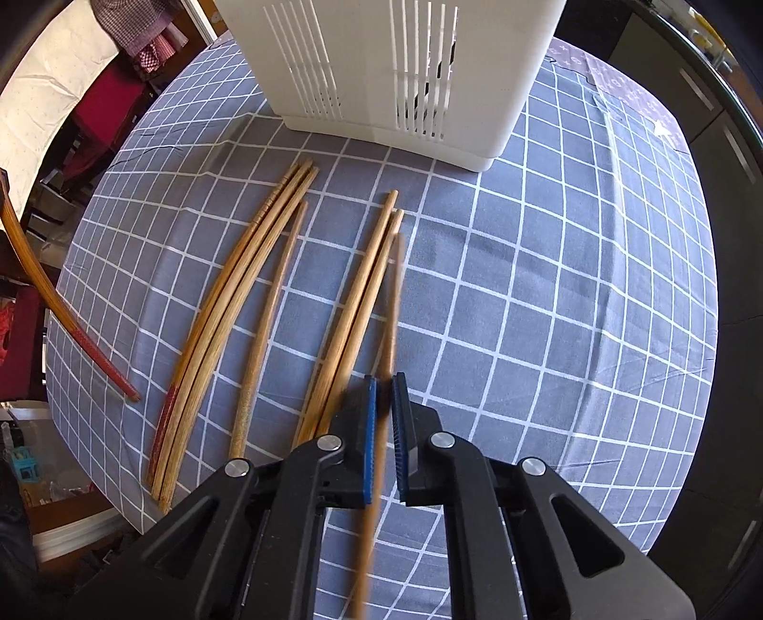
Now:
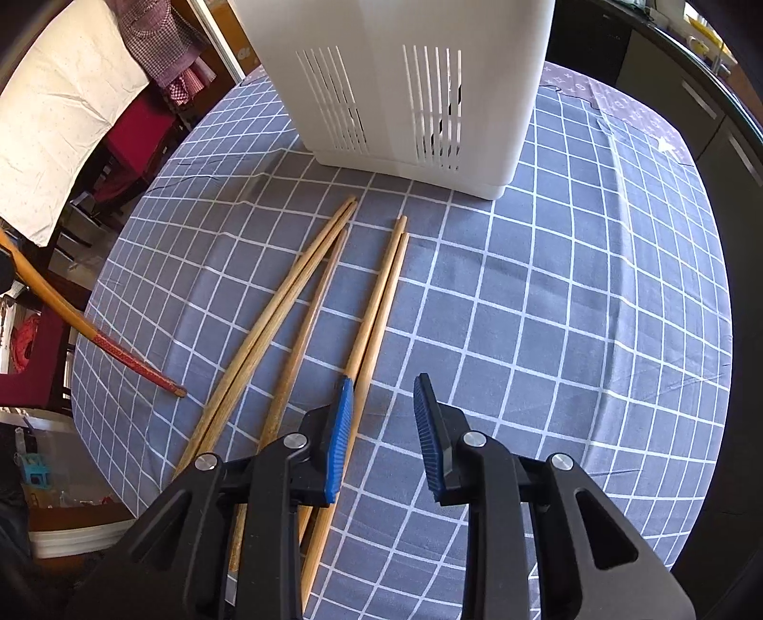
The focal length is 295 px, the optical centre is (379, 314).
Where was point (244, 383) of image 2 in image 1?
[210, 371]
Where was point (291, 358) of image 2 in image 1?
[256, 344]
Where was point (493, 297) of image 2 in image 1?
[477, 279]
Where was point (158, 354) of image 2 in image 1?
[124, 343]
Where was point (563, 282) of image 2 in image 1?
[552, 265]
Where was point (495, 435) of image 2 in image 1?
[473, 428]
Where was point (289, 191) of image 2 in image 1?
[255, 160]
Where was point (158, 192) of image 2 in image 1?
[121, 166]
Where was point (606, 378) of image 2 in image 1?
[592, 369]
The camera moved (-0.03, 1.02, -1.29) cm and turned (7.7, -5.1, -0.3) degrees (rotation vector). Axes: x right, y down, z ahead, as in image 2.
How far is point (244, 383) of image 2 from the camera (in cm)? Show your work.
In image 1: (210, 371)
Lens distortion: too large to triangulate
Depth by eye ≈ 15.0 cm
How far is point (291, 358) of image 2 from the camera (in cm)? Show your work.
In image 1: (256, 344)
Lens distortion: too large to triangulate
Depth by eye ≈ 14.9 cm
